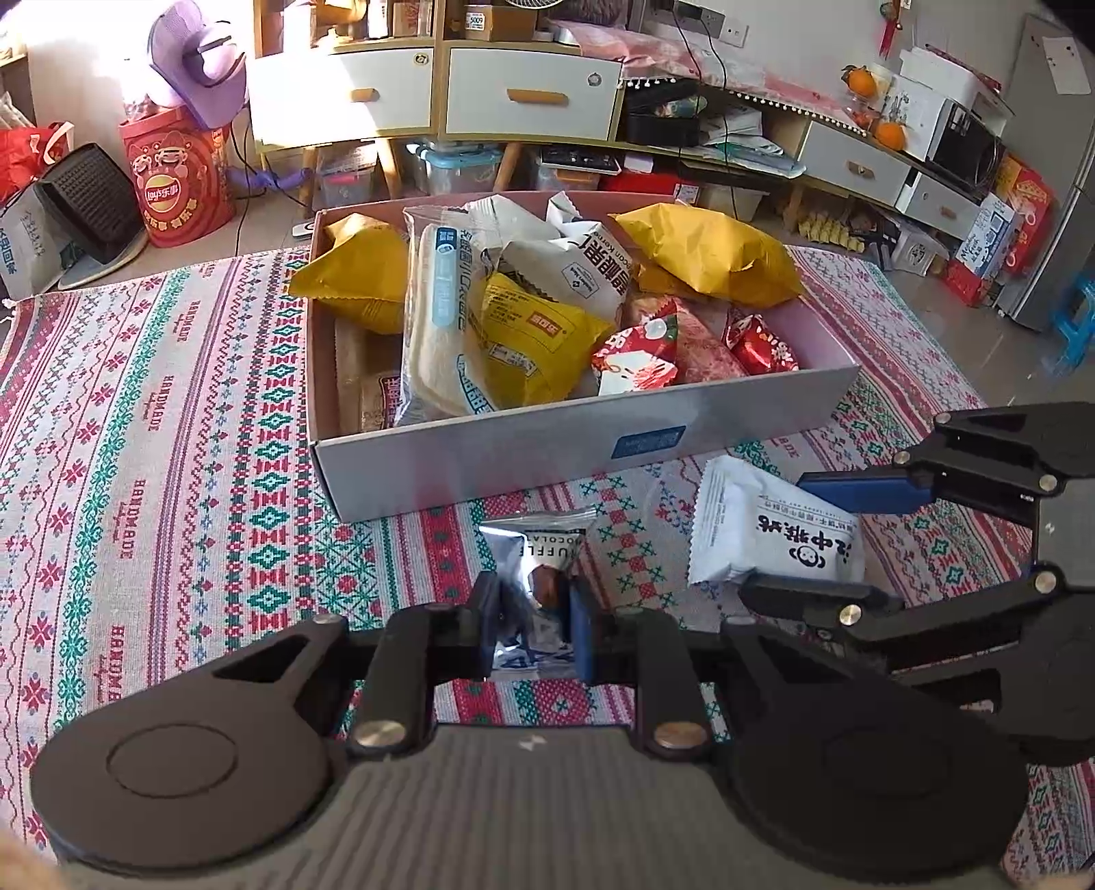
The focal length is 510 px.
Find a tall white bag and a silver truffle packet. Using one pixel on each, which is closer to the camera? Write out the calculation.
Tall white bag: pixel (439, 322), depth ≈ 17.8 cm
Silver truffle packet: pixel (538, 569), depth ≈ 14.8 cm
Comparison: 14.8 < 17.8
Closer to the camera: silver truffle packet
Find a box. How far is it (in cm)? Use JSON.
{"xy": [480, 466], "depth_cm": 18.3}
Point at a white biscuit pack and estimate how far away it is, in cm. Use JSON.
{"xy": [760, 531], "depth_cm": 16.7}
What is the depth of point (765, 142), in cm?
101.5
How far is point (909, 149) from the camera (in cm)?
102.8
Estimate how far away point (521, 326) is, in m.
0.21
